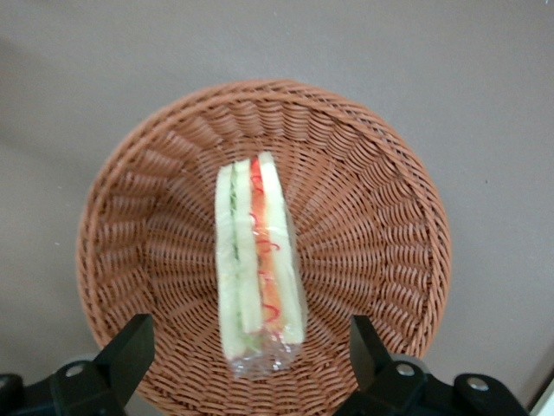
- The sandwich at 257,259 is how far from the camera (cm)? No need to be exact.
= 22
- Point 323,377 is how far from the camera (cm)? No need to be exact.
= 31
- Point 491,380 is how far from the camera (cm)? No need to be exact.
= 10
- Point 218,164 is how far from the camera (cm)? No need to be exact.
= 29
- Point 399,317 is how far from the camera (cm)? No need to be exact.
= 29
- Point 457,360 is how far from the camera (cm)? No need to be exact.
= 34
